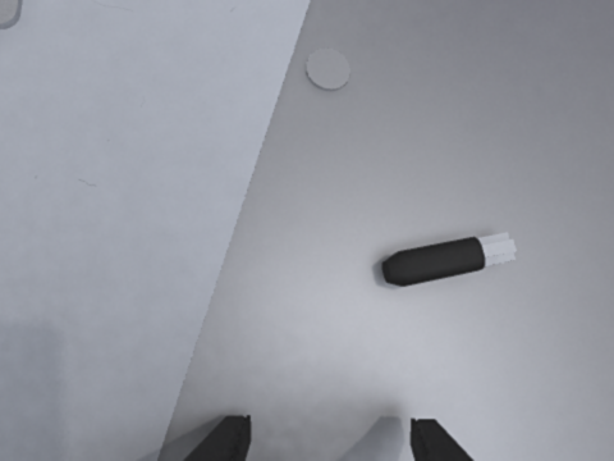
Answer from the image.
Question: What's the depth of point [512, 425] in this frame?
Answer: 0.181 meters.

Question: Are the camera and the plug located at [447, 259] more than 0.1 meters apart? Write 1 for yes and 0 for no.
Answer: 1

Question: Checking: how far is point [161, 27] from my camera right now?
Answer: 0.193 meters.

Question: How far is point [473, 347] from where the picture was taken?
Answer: 0.185 meters.

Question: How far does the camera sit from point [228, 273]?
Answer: 0.177 meters.

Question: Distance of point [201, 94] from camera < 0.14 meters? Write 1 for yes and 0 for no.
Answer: 0

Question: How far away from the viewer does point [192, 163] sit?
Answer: 0.183 meters.

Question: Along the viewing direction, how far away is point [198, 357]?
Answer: 0.169 meters.

